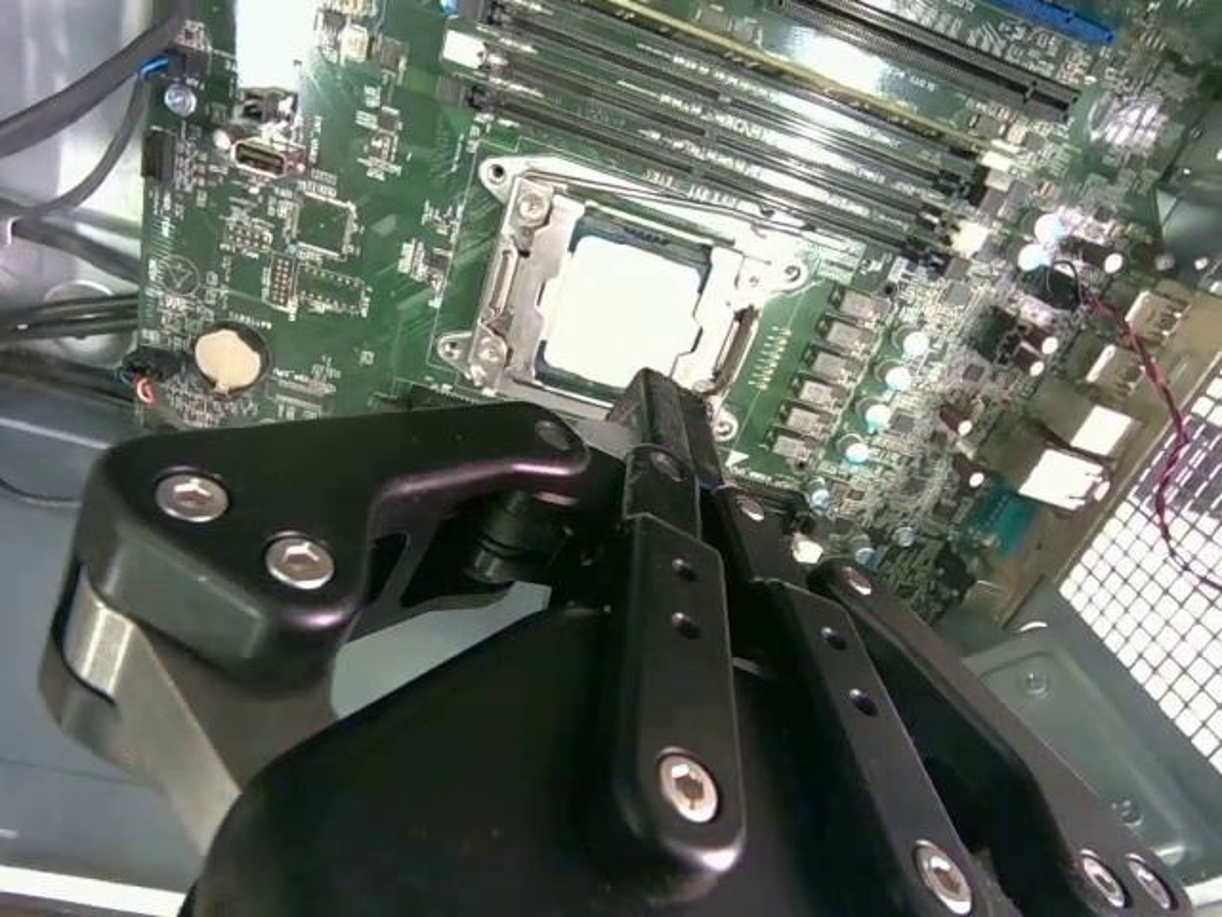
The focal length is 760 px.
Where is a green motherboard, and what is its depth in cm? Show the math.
Position in the image: (842, 214)
Endpoints: (142, 307), (1188, 307)
Size in the image = 1188 - 142 = 1046 px
True size ≈ 32.5 cm
Distance = focal length × true size / size in the image = 760 × 32.5 / 1046 = 23.6 cm
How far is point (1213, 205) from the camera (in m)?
0.217
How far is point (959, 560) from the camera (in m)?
0.278
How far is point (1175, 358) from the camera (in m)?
0.228
